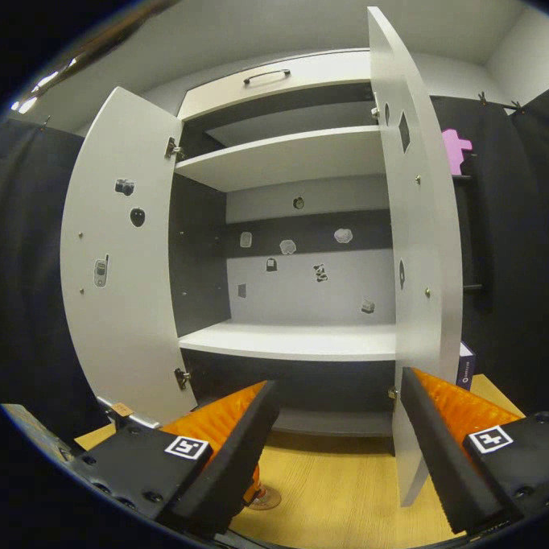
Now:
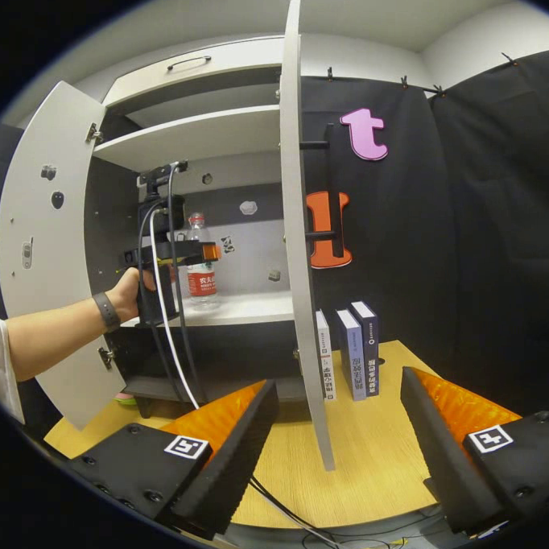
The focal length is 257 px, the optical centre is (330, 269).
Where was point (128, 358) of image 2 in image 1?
[204, 380]
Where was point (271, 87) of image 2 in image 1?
[362, 105]
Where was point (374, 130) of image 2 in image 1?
[464, 152]
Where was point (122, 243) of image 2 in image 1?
[207, 266]
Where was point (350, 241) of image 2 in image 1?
hidden
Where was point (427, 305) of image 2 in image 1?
[517, 340]
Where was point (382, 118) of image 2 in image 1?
[469, 139]
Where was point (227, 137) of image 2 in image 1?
[321, 159]
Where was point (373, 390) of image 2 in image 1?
hidden
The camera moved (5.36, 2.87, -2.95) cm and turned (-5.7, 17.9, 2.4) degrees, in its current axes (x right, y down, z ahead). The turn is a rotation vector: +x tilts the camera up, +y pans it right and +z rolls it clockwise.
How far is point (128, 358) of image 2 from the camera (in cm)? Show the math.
Same point in image 1: (204, 380)
Lens distortion: too large to triangulate
Depth by eye ≈ 49.7 cm
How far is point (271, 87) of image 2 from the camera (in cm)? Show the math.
Same point in image 1: (362, 105)
Lens distortion: too large to triangulate
Depth by eye ≈ 50.7 cm
